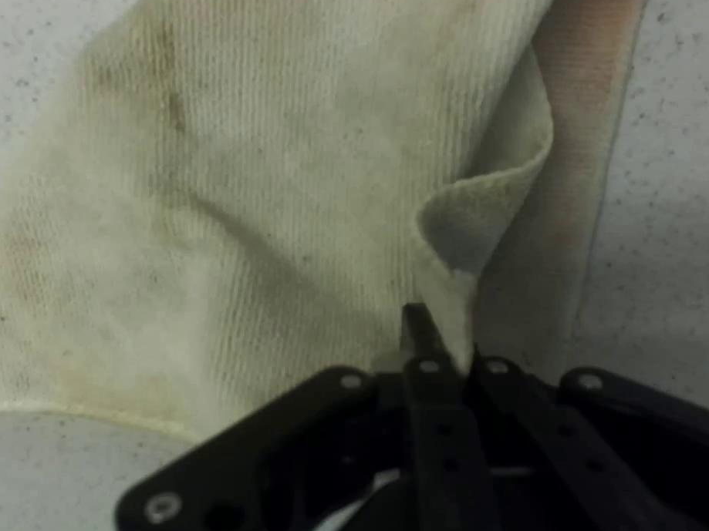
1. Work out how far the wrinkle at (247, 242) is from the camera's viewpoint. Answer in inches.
Around 7.1 in
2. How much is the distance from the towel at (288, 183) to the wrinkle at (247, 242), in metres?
Around 0.023 m
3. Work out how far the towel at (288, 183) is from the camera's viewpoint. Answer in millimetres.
Around 178 mm
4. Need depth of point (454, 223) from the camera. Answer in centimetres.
Around 17.1 cm
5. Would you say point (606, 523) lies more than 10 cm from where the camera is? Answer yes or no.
No
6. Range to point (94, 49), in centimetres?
Around 16.4 cm
